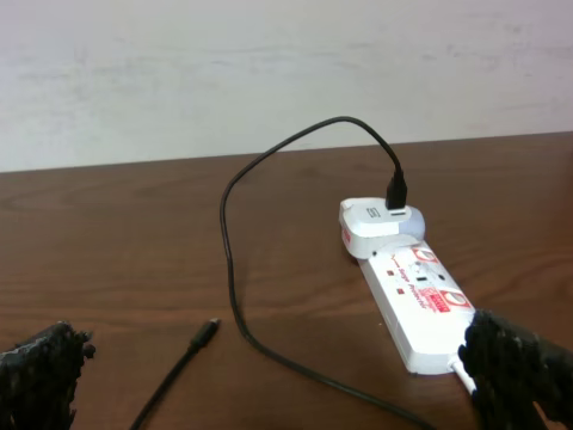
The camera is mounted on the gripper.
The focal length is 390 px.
point x=254, y=249/point x=122, y=123 closer to camera:
point x=254, y=249
point x=17, y=197 z-depth:
0.506m
point x=488, y=188 distance to camera:
0.505m
point x=454, y=274 range from camera:
0.366m
farthest of point x=207, y=67 and point x=205, y=264:
point x=207, y=67
est. distance point x=205, y=264 to point x=254, y=249:
0.054m
